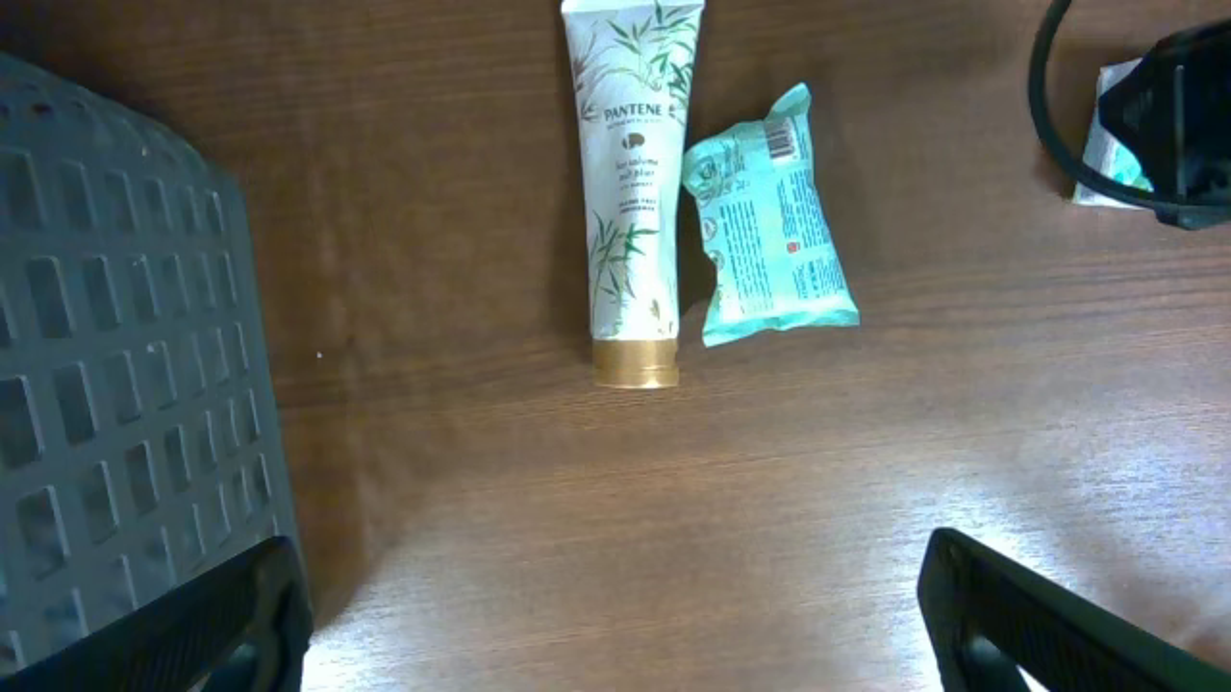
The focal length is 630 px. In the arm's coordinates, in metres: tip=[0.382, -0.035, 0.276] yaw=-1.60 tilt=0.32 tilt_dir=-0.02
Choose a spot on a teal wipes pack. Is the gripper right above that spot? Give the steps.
Teal wipes pack: at (779, 291)
Where the gripper would land: (616, 351)
Error right in the picture ~ 0.086 m
Error up in the picture ~ 0.033 m
Picture right, in the arm's axes = (cos(yaw), sin(yaw)) = (cos(-1.60), sin(-1.60)) = (-0.029, -1.000)
Picture up, in the arm's axes = (-sin(yaw), cos(yaw)) = (1.000, -0.029)
Move = error right * picture right + error up * picture up = 0.086 * (-0.029, -1.000) + 0.033 * (1.000, -0.029) = (0.031, -0.087) m
New position = tip + move = (0.382, -0.035) + (0.031, -0.087) = (0.413, -0.122) m
Distance to move = sqrt(0.031**2 + (-0.087)**2) = 0.092 m
Lined up (within 0.02 m)? 0.092 >= 0.02, so no
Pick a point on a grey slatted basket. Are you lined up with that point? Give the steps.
Grey slatted basket: at (143, 464)
Where the gripper would land: (616, 351)
Error right in the picture ~ -0.185 m
Error up in the picture ~ -0.033 m
Picture right, in the arm's axes = (cos(yaw), sin(yaw)) = (cos(-1.60), sin(-1.60)) = (-0.029, -1.000)
Picture up, in the arm's axes = (-sin(yaw), cos(yaw)) = (1.000, -0.029)
Move = error right * picture right + error up * picture up = -0.185 * (-0.029, -1.000) + (-0.033) * (1.000, -0.029) = (-0.028, 0.186) m
New position = tip + move = (0.382, -0.035) + (-0.028, 0.186) = (0.354, 0.151) m
Distance to move = sqrt((-0.028)**2 + 0.186**2) = 0.188 m
Lined up (within 0.02 m)? 0.188 >= 0.02, so no
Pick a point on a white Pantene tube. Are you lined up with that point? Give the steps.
White Pantene tube: at (629, 35)
Where the gripper would land: (616, 351)
Error right in the picture ~ 0.005 m
Error up in the picture ~ 0.165 m
Picture right, in the arm's axes = (cos(yaw), sin(yaw)) = (cos(-1.60), sin(-1.60)) = (-0.029, -1.000)
Picture up, in the arm's axes = (-sin(yaw), cos(yaw)) = (1.000, -0.029)
Move = error right * picture right + error up * picture up = 0.005 * (-0.029, -1.000) + 0.165 * (1.000, -0.029) = (0.165, -0.010) m
New position = tip + move = (0.382, -0.035) + (0.165, -0.010) = (0.547, -0.045) m
Distance to move = sqrt(0.165**2 + (-0.010)**2) = 0.165 m
Lined up (within 0.02 m)? 0.165 >= 0.02, so no
